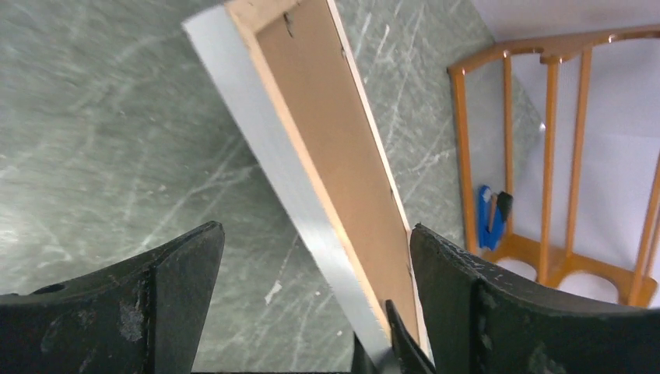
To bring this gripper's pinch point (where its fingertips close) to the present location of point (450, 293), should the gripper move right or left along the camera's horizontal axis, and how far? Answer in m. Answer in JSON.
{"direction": "right", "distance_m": 0.042}

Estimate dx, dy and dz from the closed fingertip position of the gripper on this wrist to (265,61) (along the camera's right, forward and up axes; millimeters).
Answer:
(-25, 14, 80)

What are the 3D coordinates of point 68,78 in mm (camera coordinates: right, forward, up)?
(-228, 290, 97)

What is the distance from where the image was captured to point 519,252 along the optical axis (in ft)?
2.633

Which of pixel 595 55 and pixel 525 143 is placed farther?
pixel 525 143

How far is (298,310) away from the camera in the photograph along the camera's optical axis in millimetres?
513

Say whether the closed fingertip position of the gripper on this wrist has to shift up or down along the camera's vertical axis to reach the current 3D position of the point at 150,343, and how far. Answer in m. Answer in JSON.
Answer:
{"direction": "down", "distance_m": 0.024}

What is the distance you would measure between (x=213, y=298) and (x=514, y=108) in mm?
751

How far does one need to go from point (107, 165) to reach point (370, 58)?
0.360 meters

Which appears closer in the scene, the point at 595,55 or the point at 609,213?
the point at 595,55

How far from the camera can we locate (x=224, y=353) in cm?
45.0

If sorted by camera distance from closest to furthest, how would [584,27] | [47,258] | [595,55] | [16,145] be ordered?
[16,145] < [47,258] < [584,27] < [595,55]

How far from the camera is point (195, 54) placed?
347mm

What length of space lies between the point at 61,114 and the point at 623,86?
91.2 centimetres

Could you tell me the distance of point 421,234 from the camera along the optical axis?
134 mm

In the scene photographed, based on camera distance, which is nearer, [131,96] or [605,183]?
[131,96]

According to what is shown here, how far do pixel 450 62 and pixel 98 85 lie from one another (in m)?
0.538

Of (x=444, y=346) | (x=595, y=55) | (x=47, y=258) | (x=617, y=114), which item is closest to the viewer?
(x=444, y=346)

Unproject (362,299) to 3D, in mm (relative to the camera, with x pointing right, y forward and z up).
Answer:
(22, 220, -72)

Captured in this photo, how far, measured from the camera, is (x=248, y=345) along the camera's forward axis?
471mm

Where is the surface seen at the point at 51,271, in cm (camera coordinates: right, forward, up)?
(-26.2, 31.4, -7.8)

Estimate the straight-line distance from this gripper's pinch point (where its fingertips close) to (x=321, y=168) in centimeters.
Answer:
6.2

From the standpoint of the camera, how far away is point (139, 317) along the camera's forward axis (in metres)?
0.083

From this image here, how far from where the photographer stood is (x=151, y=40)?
0.321 meters

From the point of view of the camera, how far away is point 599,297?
71.8cm

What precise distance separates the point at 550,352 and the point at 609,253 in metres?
0.905

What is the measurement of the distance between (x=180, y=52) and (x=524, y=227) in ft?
2.815
